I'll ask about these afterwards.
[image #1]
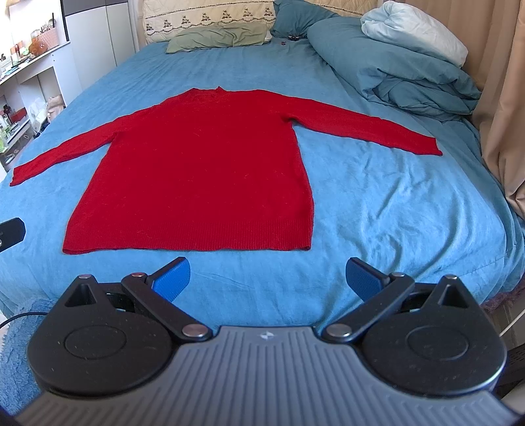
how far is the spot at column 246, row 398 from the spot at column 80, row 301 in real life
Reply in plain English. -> Close to 7.6 cm.
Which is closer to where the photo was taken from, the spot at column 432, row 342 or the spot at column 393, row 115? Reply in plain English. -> That's the spot at column 432, row 342.
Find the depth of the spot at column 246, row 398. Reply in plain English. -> 3.7 cm.
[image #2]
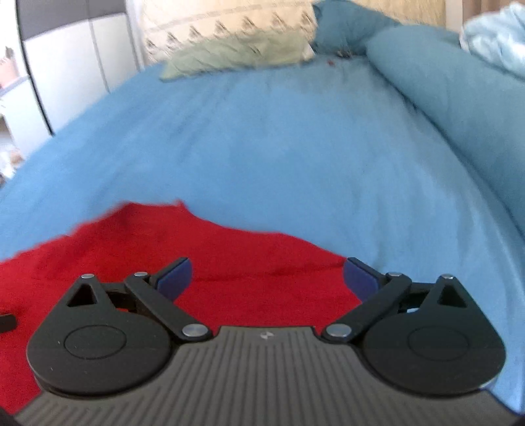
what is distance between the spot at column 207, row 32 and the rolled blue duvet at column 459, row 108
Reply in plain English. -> 122.7 cm or so.
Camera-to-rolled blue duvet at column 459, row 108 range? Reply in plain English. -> Estimated at 31.1 cm.
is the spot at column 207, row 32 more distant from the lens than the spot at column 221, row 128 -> yes
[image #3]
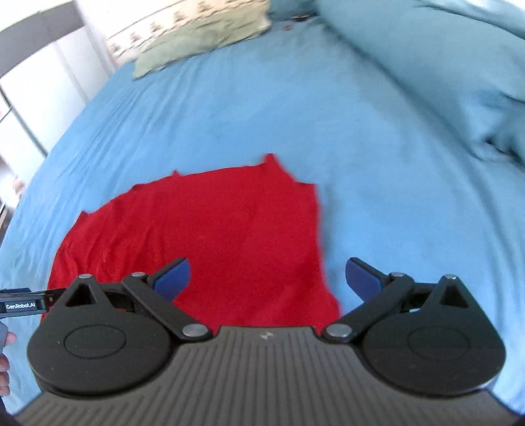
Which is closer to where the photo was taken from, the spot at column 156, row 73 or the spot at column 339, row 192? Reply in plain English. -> That would be the spot at column 339, row 192.
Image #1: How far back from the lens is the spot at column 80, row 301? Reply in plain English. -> Roughly 6.9 cm from the viewpoint.
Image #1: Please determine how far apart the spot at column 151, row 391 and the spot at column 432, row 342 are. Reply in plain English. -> Looks like 6.8 cm.
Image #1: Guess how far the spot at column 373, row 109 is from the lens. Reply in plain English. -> Roughly 64.1 cm.
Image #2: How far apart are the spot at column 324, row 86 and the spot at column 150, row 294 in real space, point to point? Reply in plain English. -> About 71.6 cm.
